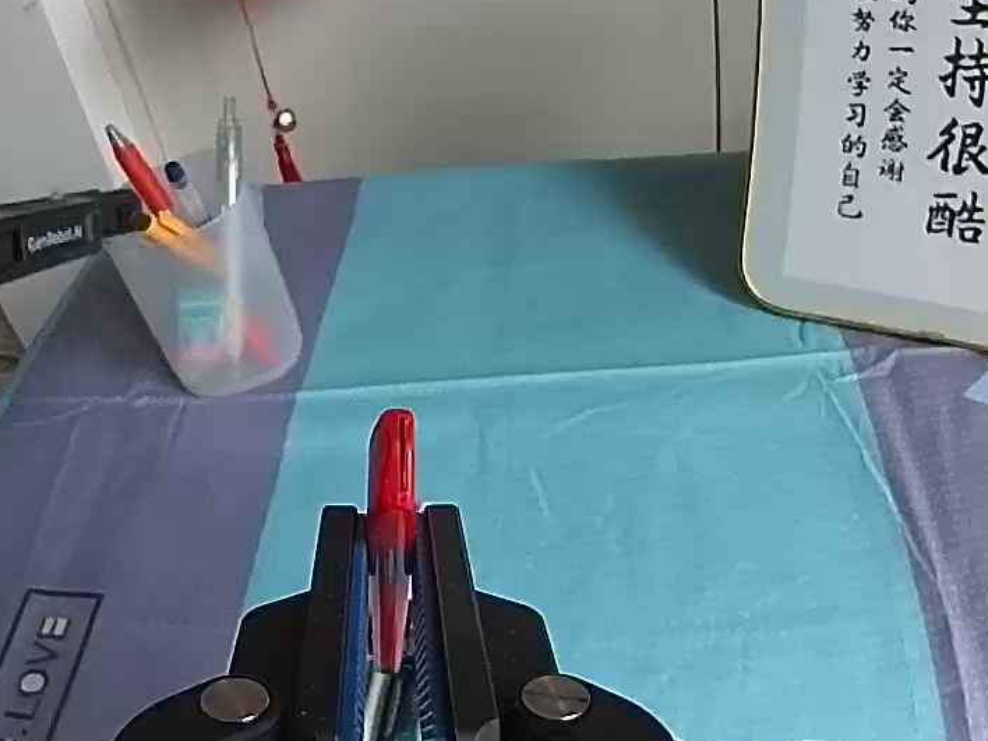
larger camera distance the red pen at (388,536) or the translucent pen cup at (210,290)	The translucent pen cup.
